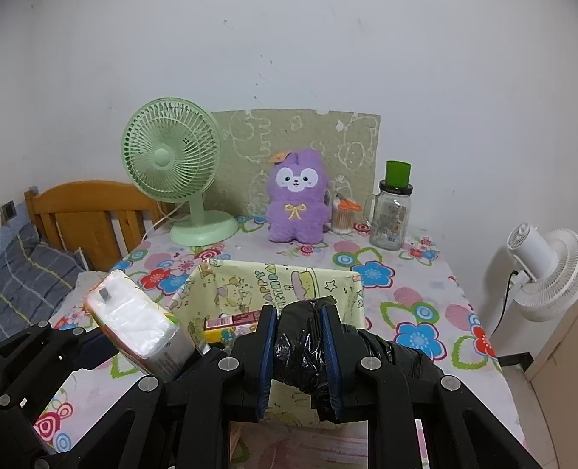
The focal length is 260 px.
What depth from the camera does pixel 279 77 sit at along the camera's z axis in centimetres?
54.8

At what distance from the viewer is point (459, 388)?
5.6cm

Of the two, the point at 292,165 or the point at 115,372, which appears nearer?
the point at 115,372

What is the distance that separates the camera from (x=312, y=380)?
0.10 meters

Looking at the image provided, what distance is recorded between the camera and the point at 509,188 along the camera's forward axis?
1.793 ft

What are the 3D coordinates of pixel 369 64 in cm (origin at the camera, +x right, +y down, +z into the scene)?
(18.3, -40.3, 50.0)

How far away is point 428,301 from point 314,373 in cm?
36.6

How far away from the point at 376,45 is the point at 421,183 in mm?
369

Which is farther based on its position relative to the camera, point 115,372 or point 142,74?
point 142,74

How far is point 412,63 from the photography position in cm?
47.6

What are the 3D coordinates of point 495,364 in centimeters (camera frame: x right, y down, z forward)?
(28.6, 17.8, 24.4)

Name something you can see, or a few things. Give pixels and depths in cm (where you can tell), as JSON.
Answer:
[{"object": "yellow box", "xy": [283, 280], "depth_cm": 30.9}, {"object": "green desk fan", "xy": [173, 169], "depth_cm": 44.4}, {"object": "green lid", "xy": [398, 174], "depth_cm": 47.8}, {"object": "white fan", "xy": [549, 267]}, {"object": "cotton-swab jar", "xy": [343, 216], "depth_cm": 58.8}, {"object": "crumpled black plastic bag", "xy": [305, 347], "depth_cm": 10.2}]

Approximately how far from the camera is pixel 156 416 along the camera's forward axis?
53mm

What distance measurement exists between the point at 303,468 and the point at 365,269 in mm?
363

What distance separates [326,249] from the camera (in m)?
0.54

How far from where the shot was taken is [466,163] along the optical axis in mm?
554

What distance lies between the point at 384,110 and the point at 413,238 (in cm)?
31.8

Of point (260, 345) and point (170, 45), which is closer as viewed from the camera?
point (260, 345)
